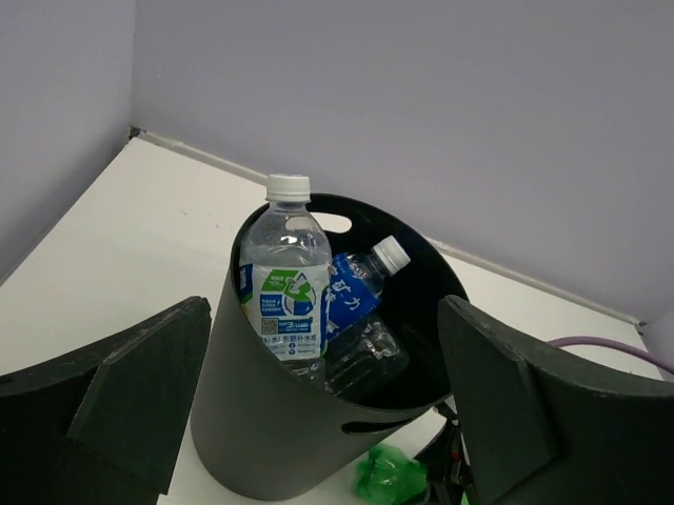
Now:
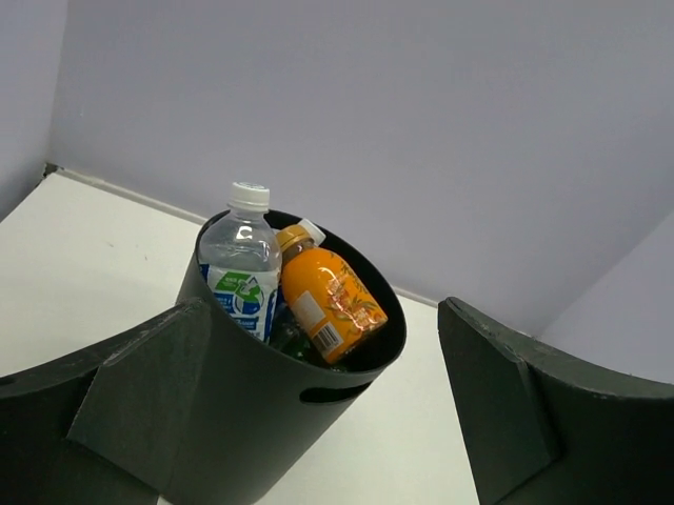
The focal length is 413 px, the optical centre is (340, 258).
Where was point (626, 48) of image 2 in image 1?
out of view
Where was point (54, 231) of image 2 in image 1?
[132, 198]
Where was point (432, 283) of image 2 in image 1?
[526, 258]
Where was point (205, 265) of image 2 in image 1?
[249, 265]
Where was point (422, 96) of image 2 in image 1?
[531, 38]
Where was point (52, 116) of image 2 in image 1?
[132, 79]
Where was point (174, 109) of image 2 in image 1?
[246, 67]
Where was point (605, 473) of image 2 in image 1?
on the gripper
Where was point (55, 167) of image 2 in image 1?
[138, 131]
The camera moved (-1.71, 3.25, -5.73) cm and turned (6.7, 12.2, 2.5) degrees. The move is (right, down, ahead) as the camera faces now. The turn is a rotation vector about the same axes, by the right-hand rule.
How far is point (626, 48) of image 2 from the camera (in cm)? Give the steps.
Match in image 1: out of view, so can't triangulate
Estimated depth: about 69.8 cm
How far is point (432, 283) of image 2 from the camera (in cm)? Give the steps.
Match in image 1: (526, 258)
Lens distortion: small
Without the rotation = (526, 258) rotated by (-6.7, -12.2, -2.5) degrees = (430, 299)
Shift in y = 299 - 283 = 16 px
Pixels from centre = 299 - 258 = 41 px
Depth = (focal length * move down - pixels from centre * move ahead) / shift = (413 * 3.25 - 41 * (-5.73)) / 16 = (1342.25 - (-234.93)) / 16 = 1577.18 / 16 = 98.6 cm
